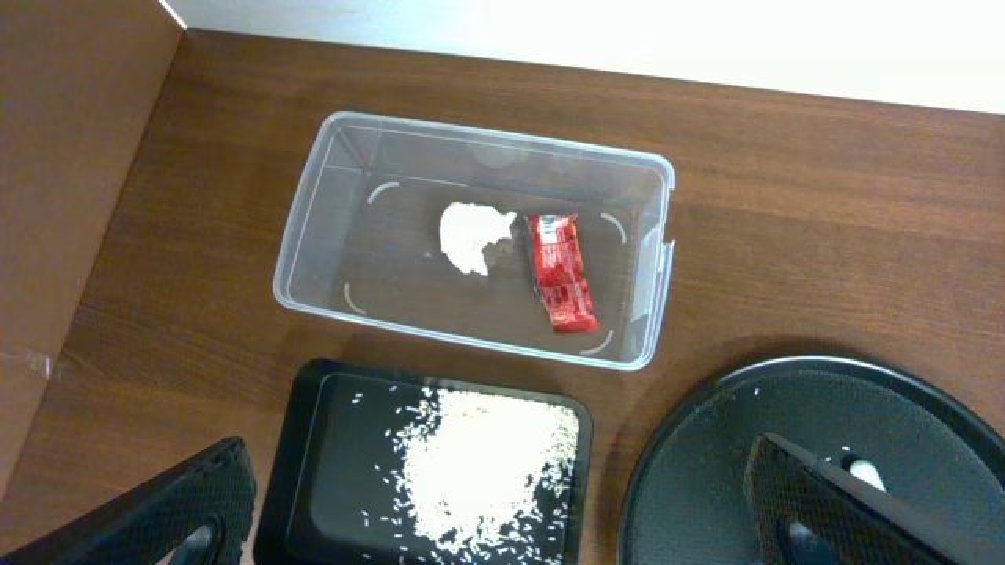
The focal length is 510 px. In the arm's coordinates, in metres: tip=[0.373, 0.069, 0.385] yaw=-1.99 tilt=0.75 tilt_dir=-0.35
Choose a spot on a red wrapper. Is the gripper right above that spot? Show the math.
Red wrapper: pixel (559, 280)
Where the gripper would land: (527, 440)
Error right in the image ≈ 0.032 m
Error up in the image ≈ 0.150 m
Image right, in the arm's axes = (cos(yaw), sin(yaw)) = (cos(-1.99), sin(-1.99)) = (-0.407, -0.913)
Image up, in the arm's axes = (-sin(yaw), cos(yaw)) = (0.913, -0.407)
Move = error right × image right + error up × image up = 0.032 × (-0.407, -0.913) + 0.150 × (0.913, -0.407) = (0.124, -0.090) m
Target = tip + move = (0.373, 0.069) + (0.124, -0.090) = (0.497, -0.021) m
Distance to move = √(0.124² + (-0.090)²) = 0.153 m
Lined up (within 0.02 m)? 0.153 ≥ 0.02, so no
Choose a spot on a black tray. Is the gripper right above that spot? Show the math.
Black tray: pixel (325, 485)
Where the gripper would land: (527, 440)
Error right in the image ≈ -0.186 m
Error up in the image ≈ -0.044 m
Image right, in the arm's axes = (cos(yaw), sin(yaw)) = (cos(-1.99), sin(-1.99)) = (-0.407, -0.913)
Image up, in the arm's axes = (-sin(yaw), cos(yaw)) = (0.913, -0.407)
Move = error right × image right + error up × image up = -0.186 × (-0.407, -0.913) + (-0.044) × (0.913, -0.407) = (0.036, 0.188) m
Target = tip + move = (0.373, 0.069) + (0.036, 0.188) = (0.409, 0.257) m
Distance to move = √(0.036² + 0.188²) = 0.191 m
Lined up (within 0.02 m)? 0.191 ≥ 0.02, so no
